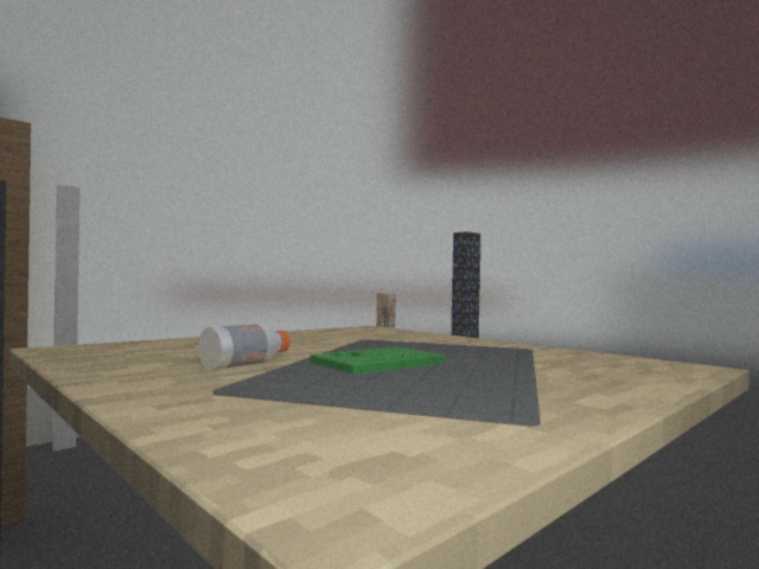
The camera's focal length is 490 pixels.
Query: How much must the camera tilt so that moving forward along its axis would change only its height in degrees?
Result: 90 deg
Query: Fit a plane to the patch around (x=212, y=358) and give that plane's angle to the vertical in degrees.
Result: 1 deg
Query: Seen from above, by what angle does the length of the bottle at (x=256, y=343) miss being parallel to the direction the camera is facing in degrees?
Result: 40 deg
